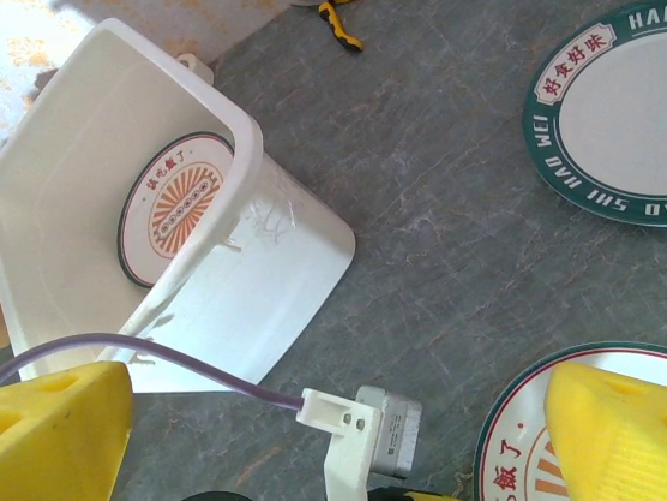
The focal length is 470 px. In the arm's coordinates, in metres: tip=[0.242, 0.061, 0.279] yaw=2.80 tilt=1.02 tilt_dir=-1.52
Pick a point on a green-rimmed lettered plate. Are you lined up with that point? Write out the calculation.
Green-rimmed lettered plate: at (634, 123)
Spot straight below the gripper: (563, 420)
Gap right in the image ≈ 0.086 m
Gap up in the image ≈ 0.193 m
Image right, in the arm's axes = (cos(yaw), sin(yaw)) = (cos(2.80), sin(2.80)) = (-0.942, 0.335)
Image up, in the arm's axes = (-sin(yaw), cos(yaw)) = (-0.335, -0.942)
Move = gap right × image right + gap up × image up = 0.086 × (-0.942, 0.335) + 0.193 × (-0.335, -0.942) = (-0.146, -0.153) m
Goal = tip + move = (0.242, 0.061) + (-0.146, -0.153) = (0.096, -0.092) m
Length of the move = √((-0.146)² + (-0.153)²) = 0.211 m
Lined up (within 0.02 m)? 0.211 ≥ 0.02, so no
